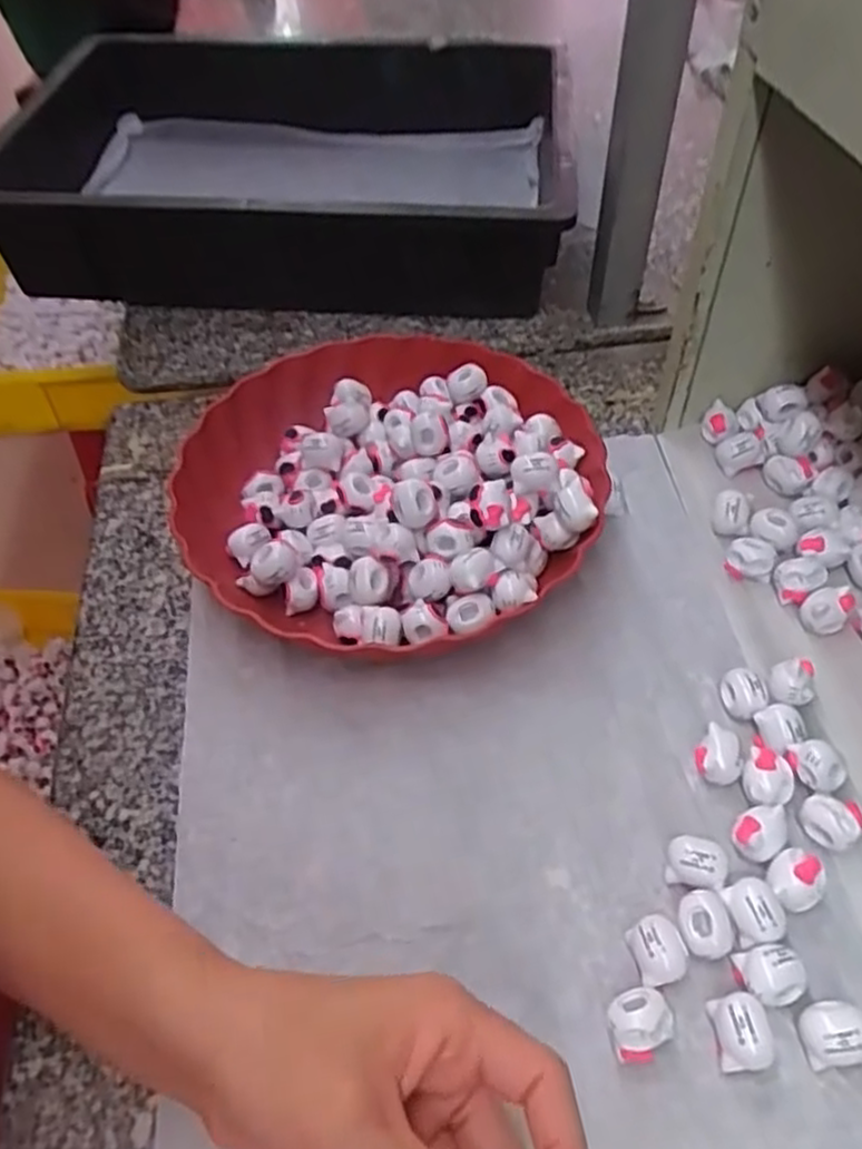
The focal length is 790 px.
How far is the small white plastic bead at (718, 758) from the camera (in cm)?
37.8
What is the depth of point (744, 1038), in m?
0.301
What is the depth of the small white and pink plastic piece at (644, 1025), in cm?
31.2
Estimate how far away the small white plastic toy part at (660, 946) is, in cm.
32.8
